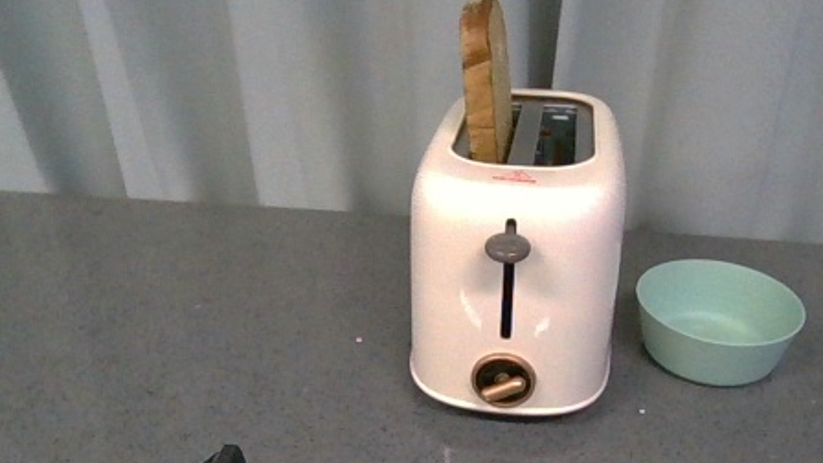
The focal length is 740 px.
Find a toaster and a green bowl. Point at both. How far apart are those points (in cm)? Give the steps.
Toaster: pixel (517, 237), depth ≈ 38.4 cm
Green bowl: pixel (721, 322), depth ≈ 58.4 cm
Difference in the image plane ≈ 18.1 cm
Depth difference = 58.4 − 38.4 = 20.0 cm
Total distance = √(difference in the image plane² + depth difference²) = √(18.1² + 20.0²) = 27.0 cm
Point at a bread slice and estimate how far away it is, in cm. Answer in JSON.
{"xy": [484, 32], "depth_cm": 42.9}
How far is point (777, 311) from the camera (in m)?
0.547
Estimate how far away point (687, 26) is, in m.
0.629
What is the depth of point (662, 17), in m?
0.625
